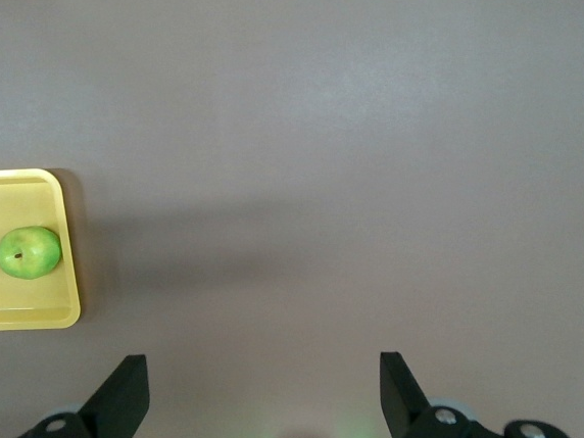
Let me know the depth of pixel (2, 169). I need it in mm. The camera is 626 millimeters from pixel (2, 169).
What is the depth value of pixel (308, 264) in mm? Close to 645 millimeters.
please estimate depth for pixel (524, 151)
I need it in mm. Estimated at 597 millimeters.
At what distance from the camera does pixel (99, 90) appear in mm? About 597 millimeters from the camera.
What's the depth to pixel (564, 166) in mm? Maybe 600 millimeters.
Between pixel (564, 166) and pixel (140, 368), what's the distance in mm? Around 669 millimeters, point to point.
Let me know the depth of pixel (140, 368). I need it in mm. I'd estimate 143 millimeters.
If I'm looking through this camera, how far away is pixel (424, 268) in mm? Somewhere near 640 millimeters.
